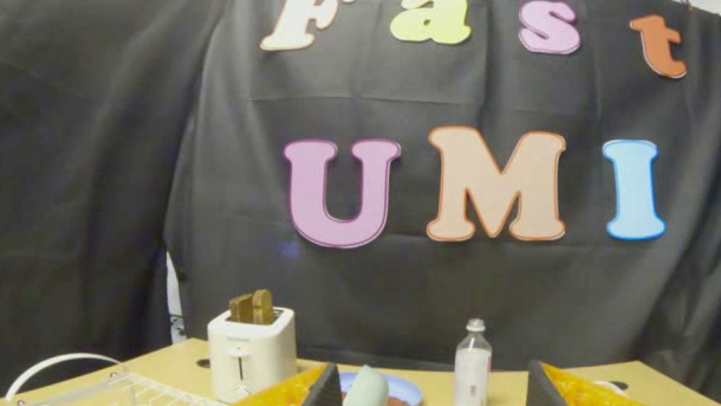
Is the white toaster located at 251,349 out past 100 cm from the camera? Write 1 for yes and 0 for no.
0
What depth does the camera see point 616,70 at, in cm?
88.7
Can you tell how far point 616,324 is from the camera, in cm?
79.4
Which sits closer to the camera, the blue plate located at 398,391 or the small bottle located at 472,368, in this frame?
small bottle
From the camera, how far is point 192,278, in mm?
984
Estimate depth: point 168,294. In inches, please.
40.6
